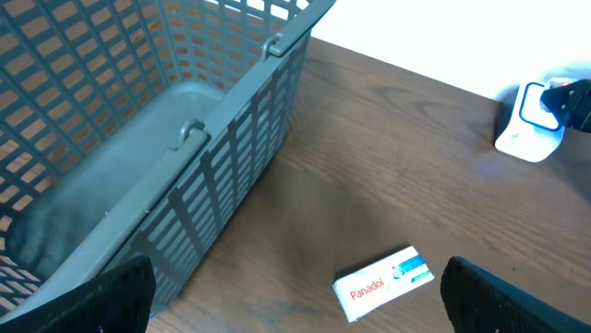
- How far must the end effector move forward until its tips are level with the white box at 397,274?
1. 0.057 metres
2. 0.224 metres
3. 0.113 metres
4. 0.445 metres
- 2
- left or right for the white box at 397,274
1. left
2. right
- 2
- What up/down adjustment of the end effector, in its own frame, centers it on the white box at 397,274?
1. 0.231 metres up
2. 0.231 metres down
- 2
